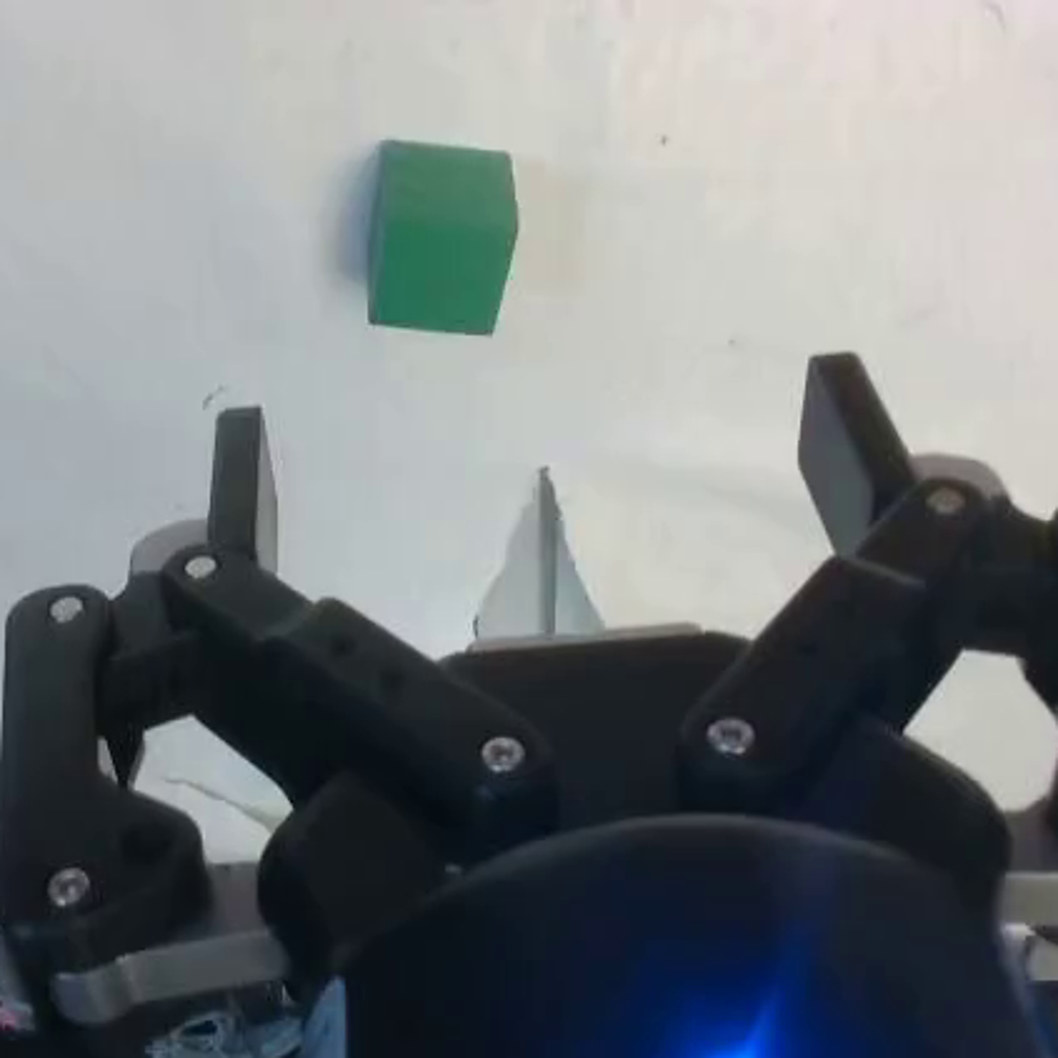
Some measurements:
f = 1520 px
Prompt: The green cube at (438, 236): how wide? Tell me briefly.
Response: Something like 2.0 in.

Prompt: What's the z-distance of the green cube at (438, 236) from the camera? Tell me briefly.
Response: Roughly 21.6 in.

